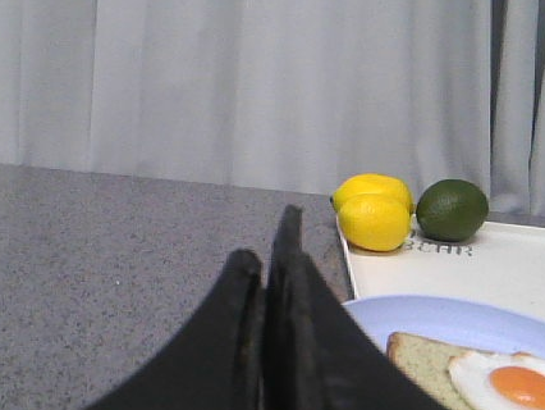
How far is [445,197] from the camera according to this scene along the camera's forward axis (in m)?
0.67

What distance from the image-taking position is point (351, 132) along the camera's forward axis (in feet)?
2.63

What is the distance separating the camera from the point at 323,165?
2.689 ft

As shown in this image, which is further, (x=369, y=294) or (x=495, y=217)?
(x=495, y=217)

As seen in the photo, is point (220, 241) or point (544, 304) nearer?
point (544, 304)

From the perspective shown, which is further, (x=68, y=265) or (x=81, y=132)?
(x=81, y=132)

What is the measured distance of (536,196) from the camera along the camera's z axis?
0.83 m

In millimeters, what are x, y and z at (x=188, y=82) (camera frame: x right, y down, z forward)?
(-105, -153, 775)

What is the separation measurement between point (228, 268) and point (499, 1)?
74.5 centimetres

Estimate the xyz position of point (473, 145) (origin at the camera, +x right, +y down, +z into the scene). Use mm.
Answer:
(257, -76, 798)

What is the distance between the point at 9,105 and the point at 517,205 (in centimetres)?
66.7

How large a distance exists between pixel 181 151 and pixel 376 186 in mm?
272

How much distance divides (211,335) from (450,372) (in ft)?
1.08

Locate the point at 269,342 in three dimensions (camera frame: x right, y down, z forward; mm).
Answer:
(-1, 23, 108)

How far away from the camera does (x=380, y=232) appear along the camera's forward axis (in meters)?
0.61

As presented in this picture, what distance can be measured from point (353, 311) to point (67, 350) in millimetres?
194

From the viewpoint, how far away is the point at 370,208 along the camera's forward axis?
617 mm

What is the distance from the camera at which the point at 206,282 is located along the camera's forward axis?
538 mm

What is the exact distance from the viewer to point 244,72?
30.90 inches

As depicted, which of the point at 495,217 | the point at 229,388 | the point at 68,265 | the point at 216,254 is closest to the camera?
the point at 229,388

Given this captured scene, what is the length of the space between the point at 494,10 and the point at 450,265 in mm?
337

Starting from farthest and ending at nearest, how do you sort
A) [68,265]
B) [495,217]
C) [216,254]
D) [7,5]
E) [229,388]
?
[495,217], [7,5], [216,254], [68,265], [229,388]

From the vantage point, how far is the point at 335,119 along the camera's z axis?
31.40 inches
